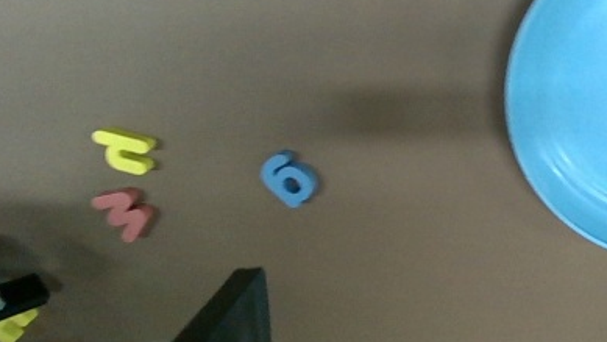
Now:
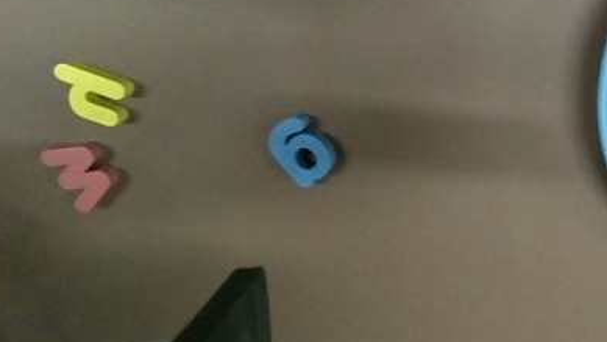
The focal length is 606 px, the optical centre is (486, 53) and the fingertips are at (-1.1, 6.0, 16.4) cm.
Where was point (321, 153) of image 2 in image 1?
[303, 180]
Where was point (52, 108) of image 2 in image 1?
[94, 166]
